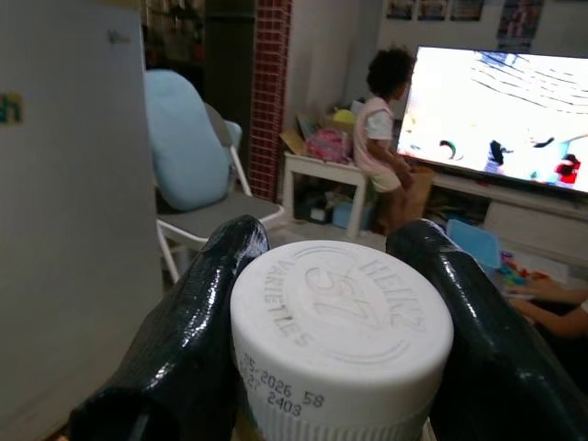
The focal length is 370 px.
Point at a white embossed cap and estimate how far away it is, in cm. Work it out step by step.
Pixel: (344, 331)
Edge pixels: (234, 340), (451, 340)
Size in the image = 451 - 234 = 217 px
Real size ≈ 3.5 cm
Depth = focal length × real size / size in the image = 370 × 3.5 / 217 = 6.0 cm
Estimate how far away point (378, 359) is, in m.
0.056
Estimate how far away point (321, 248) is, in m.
0.075
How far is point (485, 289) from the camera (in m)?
0.064
